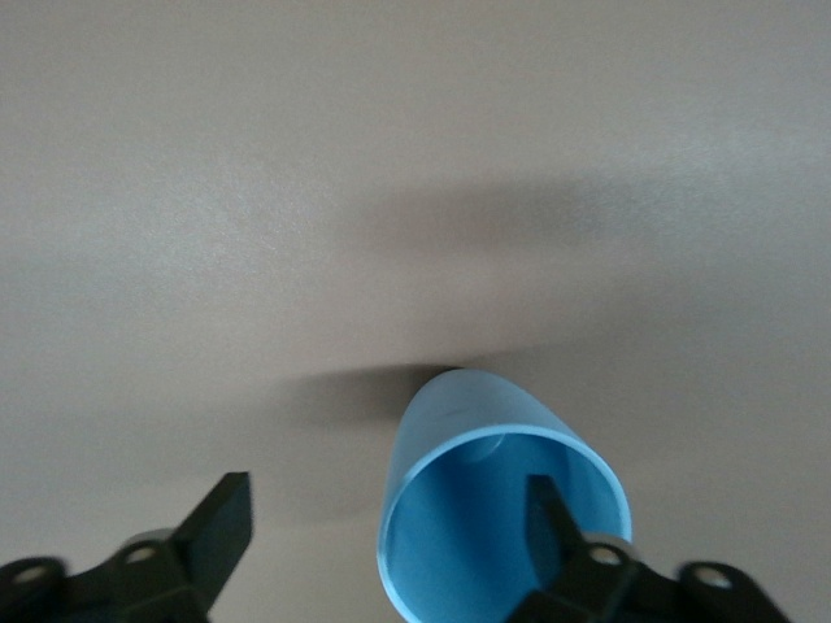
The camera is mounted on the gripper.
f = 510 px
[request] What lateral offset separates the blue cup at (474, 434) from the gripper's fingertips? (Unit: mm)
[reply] 26 mm to the right
